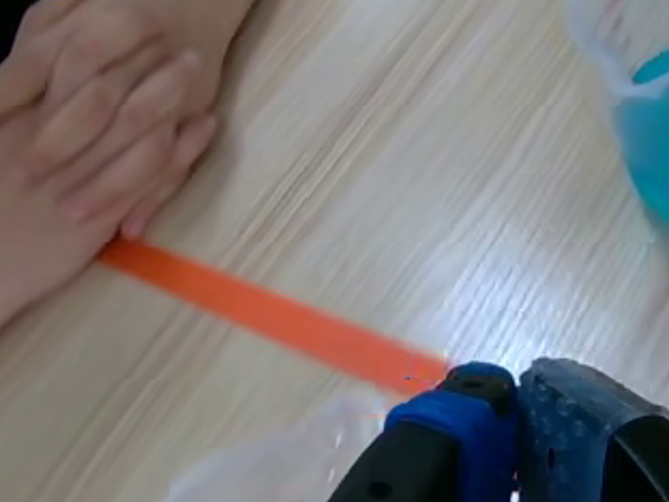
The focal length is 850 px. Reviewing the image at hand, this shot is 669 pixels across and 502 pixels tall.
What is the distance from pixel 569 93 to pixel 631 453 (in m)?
0.31

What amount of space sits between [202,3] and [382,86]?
115 millimetres

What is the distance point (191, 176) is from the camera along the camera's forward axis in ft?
1.49

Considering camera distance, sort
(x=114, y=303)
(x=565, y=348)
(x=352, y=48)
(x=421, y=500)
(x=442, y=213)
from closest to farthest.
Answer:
(x=421, y=500) < (x=565, y=348) < (x=442, y=213) < (x=114, y=303) < (x=352, y=48)

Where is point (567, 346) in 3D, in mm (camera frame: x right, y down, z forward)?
(83, 34, 293)

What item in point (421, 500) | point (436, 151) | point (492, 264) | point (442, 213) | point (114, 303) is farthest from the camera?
point (114, 303)

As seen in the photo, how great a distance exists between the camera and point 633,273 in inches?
11.82

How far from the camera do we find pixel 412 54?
442 mm

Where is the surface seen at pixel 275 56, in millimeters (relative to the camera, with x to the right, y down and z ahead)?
(-31, -106, 493)

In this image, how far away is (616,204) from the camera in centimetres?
32.5

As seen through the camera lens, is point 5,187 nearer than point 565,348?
No

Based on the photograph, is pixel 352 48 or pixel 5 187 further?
pixel 352 48

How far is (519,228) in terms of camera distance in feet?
1.11

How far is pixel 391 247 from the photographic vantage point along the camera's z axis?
1.186 ft

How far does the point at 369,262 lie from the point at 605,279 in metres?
0.10

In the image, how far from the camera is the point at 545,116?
37.3 cm

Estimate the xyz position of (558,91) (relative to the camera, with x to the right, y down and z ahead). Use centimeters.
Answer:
(10.1, -7.1, 38.0)

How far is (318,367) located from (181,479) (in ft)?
0.23

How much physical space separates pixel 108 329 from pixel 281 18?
0.22m

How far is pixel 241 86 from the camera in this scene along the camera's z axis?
1.602 feet

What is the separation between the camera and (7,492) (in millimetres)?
367

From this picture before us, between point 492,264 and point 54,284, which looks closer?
point 492,264

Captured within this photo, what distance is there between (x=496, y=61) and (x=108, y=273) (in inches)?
8.45
